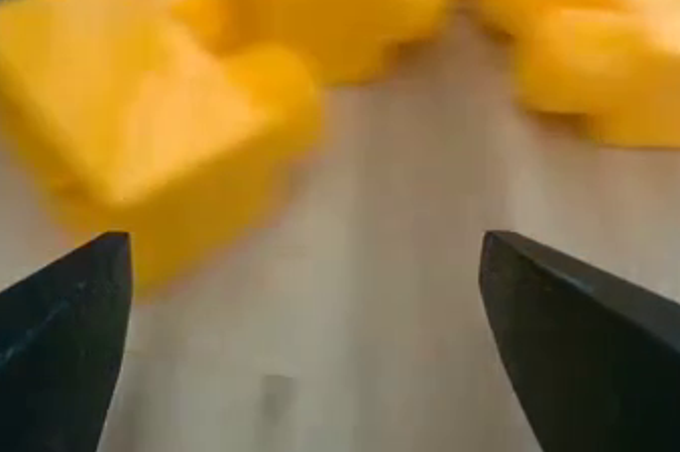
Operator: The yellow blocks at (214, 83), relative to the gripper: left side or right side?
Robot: left
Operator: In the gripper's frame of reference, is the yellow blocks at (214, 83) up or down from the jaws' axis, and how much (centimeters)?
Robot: up: 2.3
